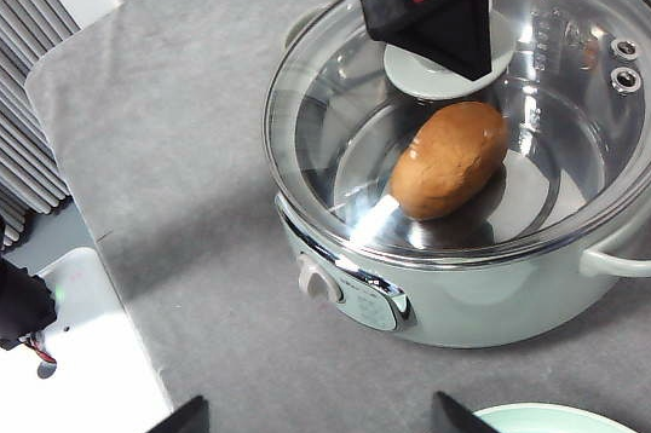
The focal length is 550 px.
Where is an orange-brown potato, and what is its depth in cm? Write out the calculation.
Location: (449, 159)
Opposite edges: (402, 207), (498, 111)
Span in pixels = √((498 − 402)² + (207 − 111)²) = 136 px
Real span ≈ 8.8 cm
Distance = focal length × real span ÷ span in pixels = 550 × 8.8 ÷ 136 = 35.6 cm
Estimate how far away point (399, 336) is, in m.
0.38
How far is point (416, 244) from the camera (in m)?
0.40
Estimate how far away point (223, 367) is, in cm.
43.9
